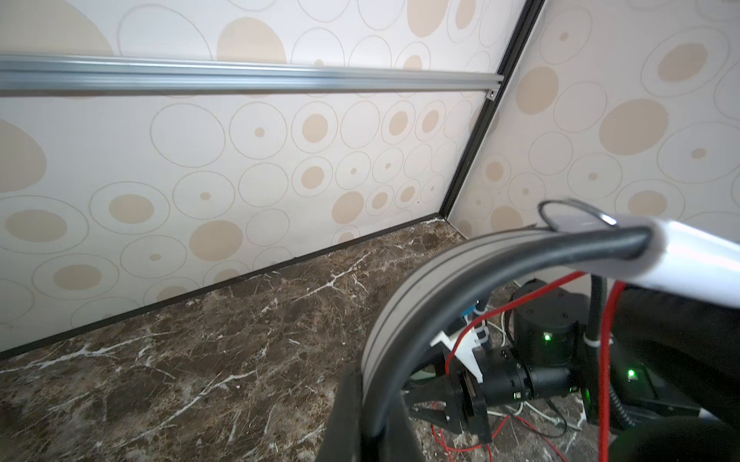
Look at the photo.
From where this photo was taken, how far away is the spot at pixel (239,285)?
0.610 m

From where this photo was taken, how far away is the spot at pixel (100,417)?
0.405 m

From where this photo was taken, how far away is the spot at pixel (258,431)?
0.425 m

From where this photo was taken, how far away is the spot at pixel (244,338)?
0.527 m

From where this photo was taken, how far away is the spot at pixel (508,360)?
0.296 m

From where this photo was taken, how far away is the spot at pixel (655,105)?
0.512 m

